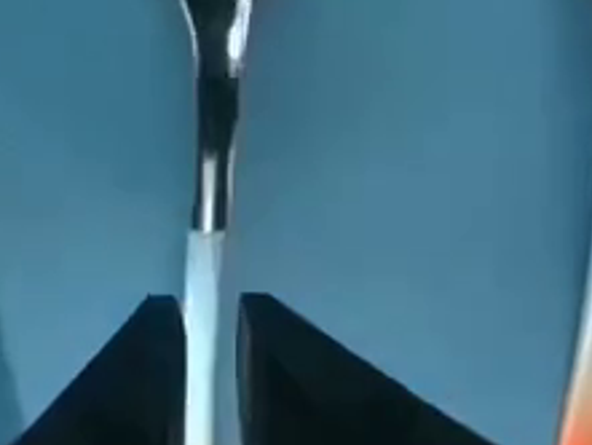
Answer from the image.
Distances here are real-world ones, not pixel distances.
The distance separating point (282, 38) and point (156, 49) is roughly 0.016 m.
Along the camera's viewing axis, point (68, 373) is 0.139 m out.
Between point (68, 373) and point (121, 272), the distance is 0.023 m.
